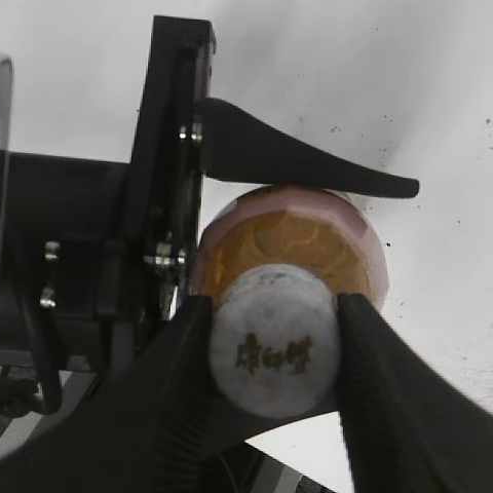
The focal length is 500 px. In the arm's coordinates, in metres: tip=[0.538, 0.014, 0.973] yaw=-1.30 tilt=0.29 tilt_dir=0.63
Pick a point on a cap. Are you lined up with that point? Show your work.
Cap: at (272, 340)
Going straight down, the gripper lands at: (276, 333)
Offset right in the image ≈ 0.001 m
Offset up in the image ≈ 0.006 m
Image right, in the arm's axes = (cos(yaw), sin(yaw)) = (cos(-1.30), sin(-1.30)) = (0.267, -0.964)
Image up, in the arm's axes = (-sin(yaw), cos(yaw)) = (0.964, 0.267)
Move = offset right · image right + offset up · image up = 0.001 · (0.267, -0.964) + 0.006 · (0.964, 0.267) = (0.006, 0.001) m
Goal = tip + move = (0.538, 0.014) + (0.006, 0.001) = (0.544, 0.015) m
Length of the move = √(0.006² + 0.001²) = 0.006 m
Lined up (within 0.02 m)? 0.006 < 0.02, so yes
